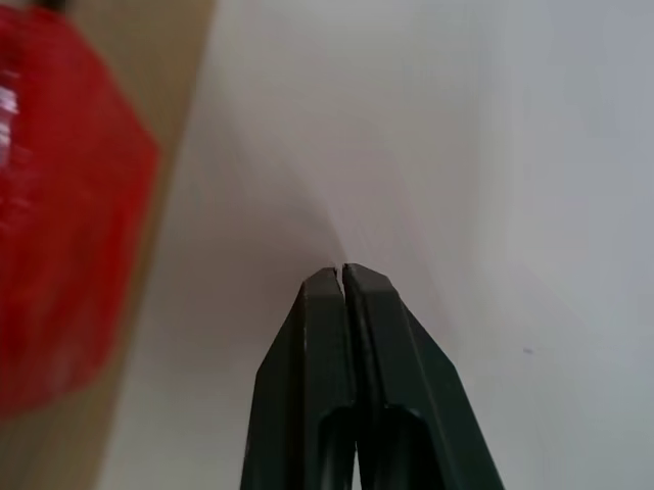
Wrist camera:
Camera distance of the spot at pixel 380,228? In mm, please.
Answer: 117 mm
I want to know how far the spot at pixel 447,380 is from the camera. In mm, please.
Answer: 63 mm
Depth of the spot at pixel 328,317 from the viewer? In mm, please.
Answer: 69 mm
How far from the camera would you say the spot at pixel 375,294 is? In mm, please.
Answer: 74 mm
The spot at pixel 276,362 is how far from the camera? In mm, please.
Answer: 65 mm
